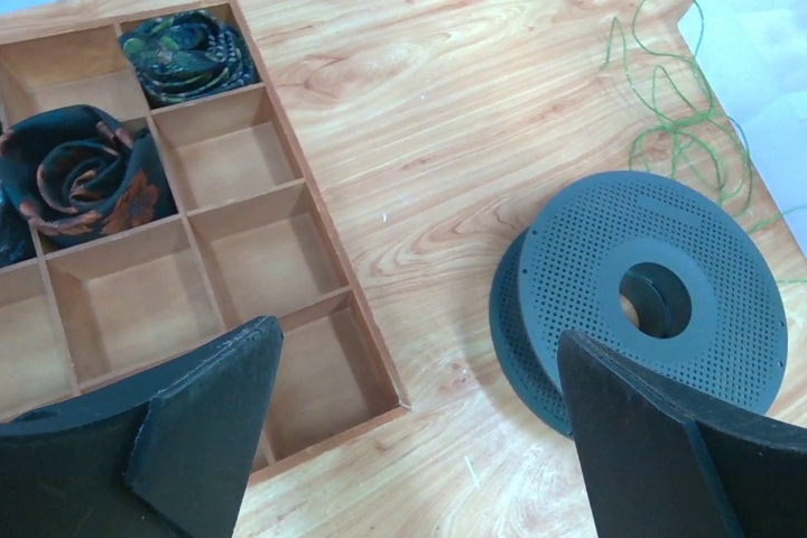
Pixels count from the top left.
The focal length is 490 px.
Operator: For avoiding the perforated disc @ (630, 238), which lateral direction is correct for the gripper?
Robot: left
Operator: Can you tell me which way the gripper should slide sideways to avoid the wooden divided box @ (76, 341)?
Robot: right
Operator: The perforated disc @ (630, 238) doesn't move. Which direction in the frame, up or down, does the wooden divided box @ (76, 341) have to travel to reach it?
Robot: up
